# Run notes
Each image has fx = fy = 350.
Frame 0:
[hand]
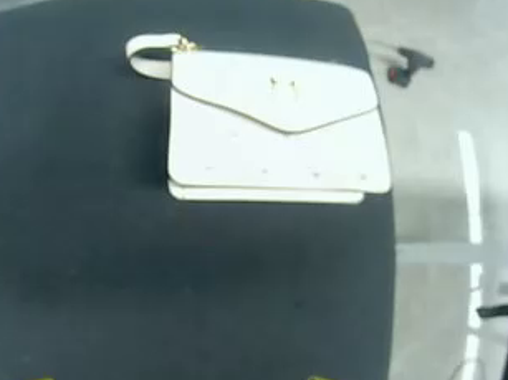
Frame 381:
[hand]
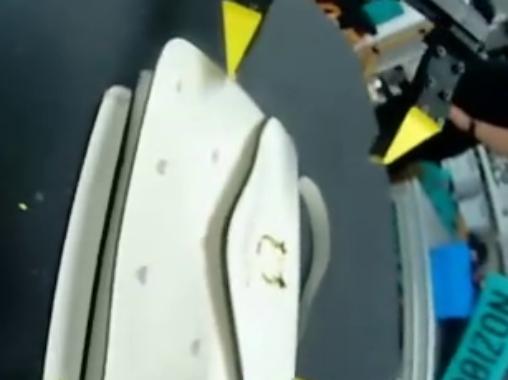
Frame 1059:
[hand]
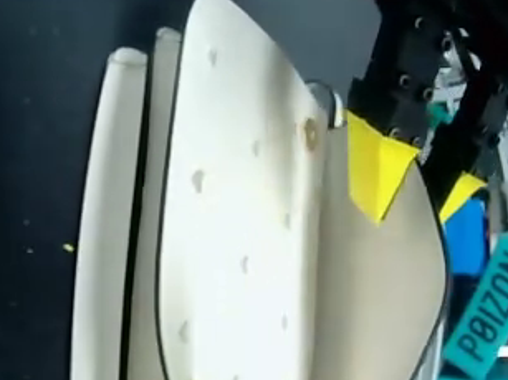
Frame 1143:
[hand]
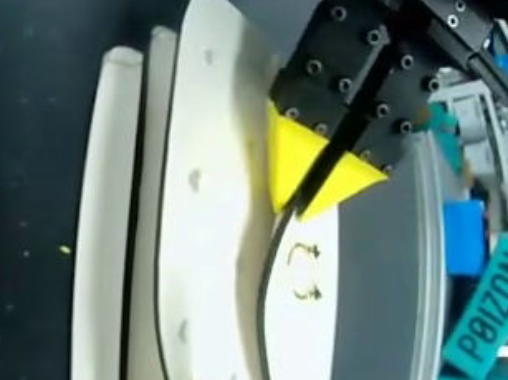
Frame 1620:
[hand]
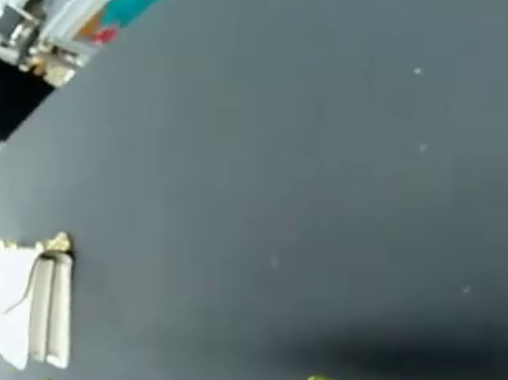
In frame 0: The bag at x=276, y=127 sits 28.9 cm from the camera.
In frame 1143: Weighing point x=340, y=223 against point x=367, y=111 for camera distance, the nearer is point x=367, y=111.
